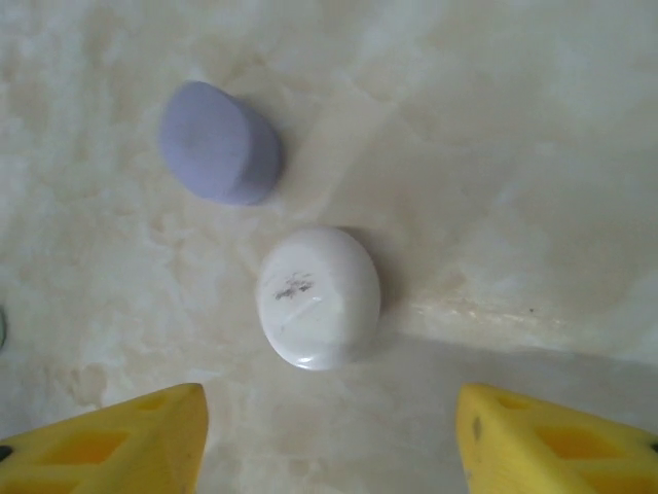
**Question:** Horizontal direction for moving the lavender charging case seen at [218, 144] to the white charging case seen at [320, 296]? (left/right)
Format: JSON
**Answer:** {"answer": "right"}

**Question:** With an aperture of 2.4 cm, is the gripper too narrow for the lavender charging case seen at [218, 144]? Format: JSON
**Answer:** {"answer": true}

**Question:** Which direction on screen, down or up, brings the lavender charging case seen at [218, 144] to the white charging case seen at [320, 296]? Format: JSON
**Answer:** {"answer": "down"}

